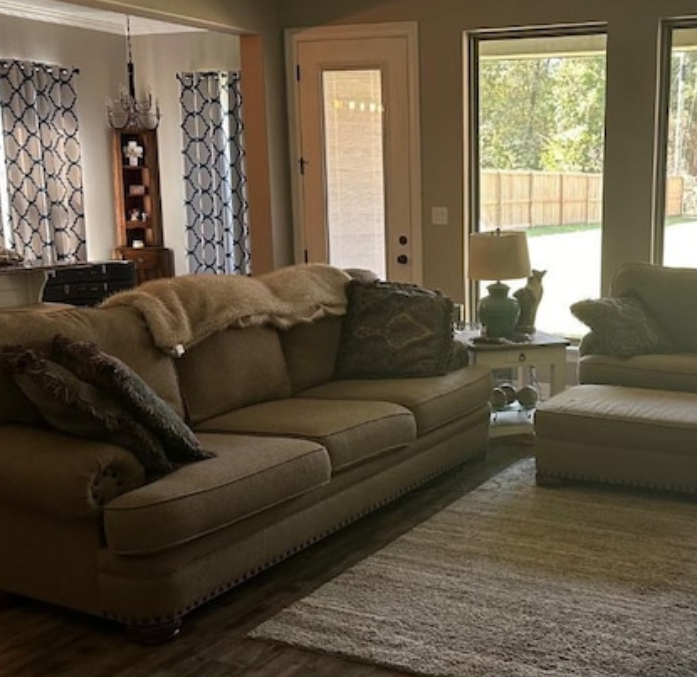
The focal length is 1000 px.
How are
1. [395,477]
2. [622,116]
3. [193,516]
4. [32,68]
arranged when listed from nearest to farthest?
[193,516], [395,477], [622,116], [32,68]

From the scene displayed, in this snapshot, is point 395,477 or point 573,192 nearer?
point 395,477

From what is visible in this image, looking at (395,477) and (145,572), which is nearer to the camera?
(145,572)

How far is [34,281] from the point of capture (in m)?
6.85

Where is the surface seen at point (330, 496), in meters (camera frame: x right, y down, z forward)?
(-0.07, 0.61, 3.86)

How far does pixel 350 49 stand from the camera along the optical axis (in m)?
6.81

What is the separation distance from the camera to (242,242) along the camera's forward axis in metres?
9.34

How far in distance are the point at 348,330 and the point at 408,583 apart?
5.63 feet

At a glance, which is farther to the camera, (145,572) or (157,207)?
(157,207)

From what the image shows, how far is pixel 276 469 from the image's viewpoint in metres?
3.47

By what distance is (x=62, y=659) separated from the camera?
3.09m

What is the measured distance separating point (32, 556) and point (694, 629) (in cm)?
215

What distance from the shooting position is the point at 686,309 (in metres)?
5.50

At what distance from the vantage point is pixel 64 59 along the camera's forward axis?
28.4 feet

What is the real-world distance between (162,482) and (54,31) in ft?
21.1

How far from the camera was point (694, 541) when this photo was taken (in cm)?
386

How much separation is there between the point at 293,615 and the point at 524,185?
13.3ft

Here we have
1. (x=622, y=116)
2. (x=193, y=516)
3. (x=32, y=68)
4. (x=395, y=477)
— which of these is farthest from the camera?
(x=32, y=68)

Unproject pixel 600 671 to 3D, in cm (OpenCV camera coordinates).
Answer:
(73, 96, 286)

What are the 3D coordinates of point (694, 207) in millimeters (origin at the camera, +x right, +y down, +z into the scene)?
(2140, -810, 6155)

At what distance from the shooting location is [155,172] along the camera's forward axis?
9357 millimetres

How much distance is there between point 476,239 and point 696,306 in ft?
4.22

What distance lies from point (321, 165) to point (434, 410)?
295 cm
